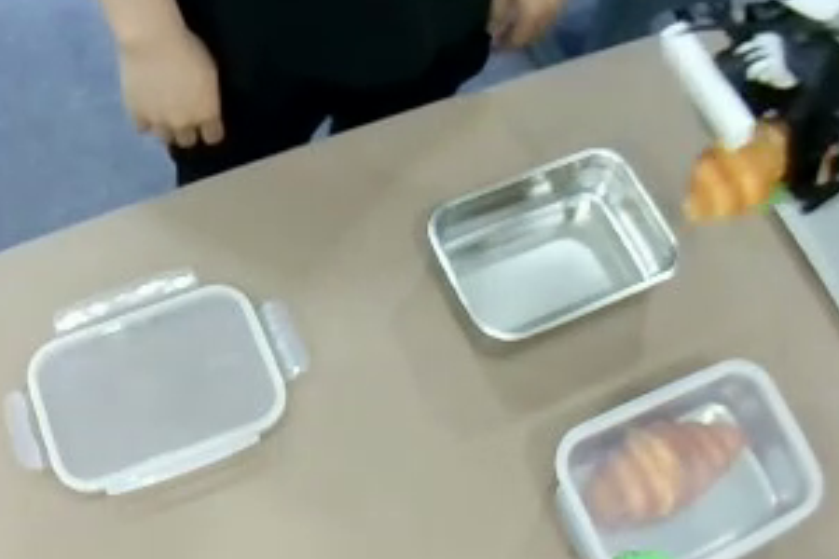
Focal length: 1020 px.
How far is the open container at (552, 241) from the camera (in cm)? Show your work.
Actual size ≈ 18.6 cm
Edges: (448, 286), (655, 202)
Size in the image = √((655 - 448)² + (286 - 202)²) = 223 px
Depth = focal length × actual size / size in the image = 1020 × 18.6 / 223 = 85.1 cm
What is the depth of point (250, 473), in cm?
75.1
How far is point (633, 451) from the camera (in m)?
0.715
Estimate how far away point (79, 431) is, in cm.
75.7
